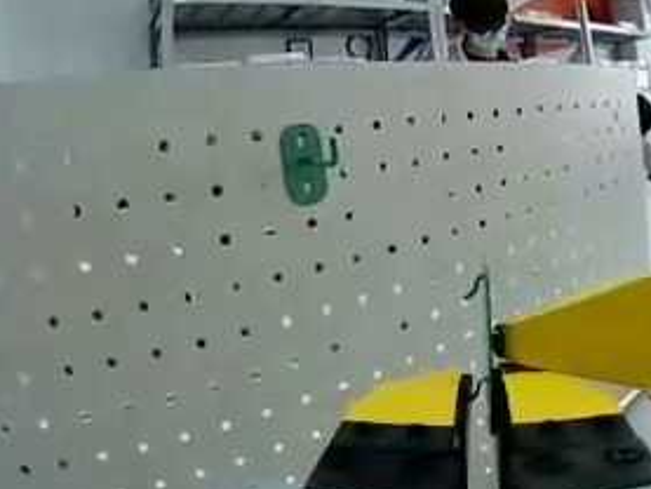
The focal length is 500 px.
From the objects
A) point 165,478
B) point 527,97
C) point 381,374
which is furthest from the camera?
point 527,97

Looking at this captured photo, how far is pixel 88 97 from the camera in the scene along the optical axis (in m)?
0.224

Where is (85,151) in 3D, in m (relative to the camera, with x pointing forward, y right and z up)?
(0.228, -0.123, 0.038)

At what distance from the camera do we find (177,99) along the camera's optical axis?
24.4 centimetres

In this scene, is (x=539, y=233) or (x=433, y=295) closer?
(x=433, y=295)

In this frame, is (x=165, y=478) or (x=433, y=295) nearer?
(x=165, y=478)

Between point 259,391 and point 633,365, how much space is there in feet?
0.739

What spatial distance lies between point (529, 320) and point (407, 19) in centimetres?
301.1

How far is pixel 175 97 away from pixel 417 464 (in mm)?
218

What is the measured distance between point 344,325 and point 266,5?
2.334m

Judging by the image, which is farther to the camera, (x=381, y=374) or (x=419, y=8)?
(x=419, y=8)

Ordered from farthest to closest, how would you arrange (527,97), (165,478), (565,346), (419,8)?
(419,8), (527,97), (165,478), (565,346)

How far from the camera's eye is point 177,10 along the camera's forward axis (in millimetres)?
2090

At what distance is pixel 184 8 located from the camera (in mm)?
2078

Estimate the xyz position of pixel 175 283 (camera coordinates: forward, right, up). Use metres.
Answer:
(0.256, -0.080, -0.023)

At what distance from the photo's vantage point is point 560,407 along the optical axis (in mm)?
85

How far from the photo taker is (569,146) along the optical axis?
37.8cm

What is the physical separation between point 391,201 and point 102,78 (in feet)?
0.604

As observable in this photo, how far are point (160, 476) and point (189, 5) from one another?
2.223 metres

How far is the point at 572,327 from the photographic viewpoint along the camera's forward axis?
9.8 cm

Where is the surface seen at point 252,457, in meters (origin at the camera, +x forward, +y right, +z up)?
(0.282, -0.051, -0.129)

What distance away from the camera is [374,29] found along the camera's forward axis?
2957mm

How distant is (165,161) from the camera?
0.246 m
